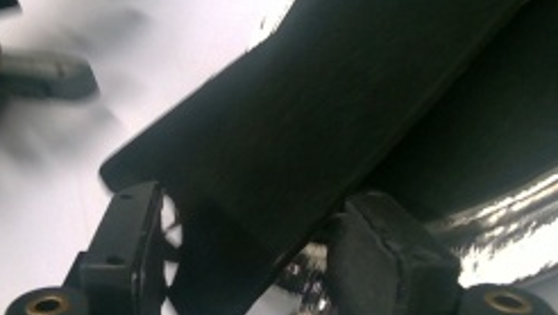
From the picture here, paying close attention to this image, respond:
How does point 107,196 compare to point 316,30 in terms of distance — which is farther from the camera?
point 107,196

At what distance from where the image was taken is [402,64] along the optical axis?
0.113m

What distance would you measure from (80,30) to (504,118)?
9.06 inches

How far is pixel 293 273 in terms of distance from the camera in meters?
0.111

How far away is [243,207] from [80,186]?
11.3cm

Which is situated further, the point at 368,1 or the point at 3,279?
the point at 3,279

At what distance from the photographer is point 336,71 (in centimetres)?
12.5

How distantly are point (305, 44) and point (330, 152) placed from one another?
0.142ft

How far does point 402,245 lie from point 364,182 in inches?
1.37

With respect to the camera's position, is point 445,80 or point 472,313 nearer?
point 472,313

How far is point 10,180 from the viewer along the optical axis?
0.741 ft

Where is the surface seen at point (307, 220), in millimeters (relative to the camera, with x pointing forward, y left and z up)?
(98, -5, -13)

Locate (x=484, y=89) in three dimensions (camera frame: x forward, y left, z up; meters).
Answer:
(0.107, -0.040, 0.013)

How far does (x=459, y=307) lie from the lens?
0.069m

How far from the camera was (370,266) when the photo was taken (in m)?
0.080

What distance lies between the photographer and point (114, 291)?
0.221 ft

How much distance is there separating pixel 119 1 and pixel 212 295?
0.203 meters

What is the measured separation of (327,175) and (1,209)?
0.604ft

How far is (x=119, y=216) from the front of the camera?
3.34 inches

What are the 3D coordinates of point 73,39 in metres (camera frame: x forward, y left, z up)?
(0.263, 0.113, 0.066)

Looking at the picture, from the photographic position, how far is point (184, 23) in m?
0.212

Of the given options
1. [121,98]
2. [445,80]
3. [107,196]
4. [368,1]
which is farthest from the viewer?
[121,98]

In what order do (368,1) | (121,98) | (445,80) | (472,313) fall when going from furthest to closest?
(121,98) → (368,1) → (445,80) → (472,313)
